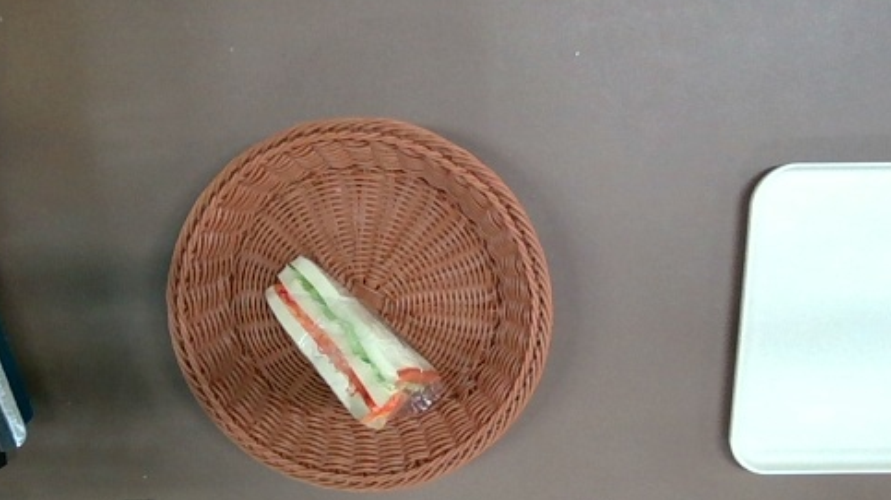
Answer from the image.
1. How long is the sandwich seen at [351, 347] in inches? No need to be exact. Number only.
6
2. What's the straight distance from the sandwich seen at [351, 347] over to the flat cream tray seen at [884, 320] in inches? No need to be exact. Number only.
17
3. To grasp the sandwich seen at [351, 347], what opening width is needed in inches? No need to be exact. Number only.
2
4. Width of the round brown wicker basket seen at [460, 202] please. Report lengths in inches. No need to be exact. Number only.
11
5. Depth reading at the flat cream tray seen at [884, 320] in inches? No need to be exact. Number only.
23
6. Tell me how far into the scene the round brown wicker basket seen at [460, 202] sits, measured from the camera. Report lengths in inches. No need to be exact. Number only.
22
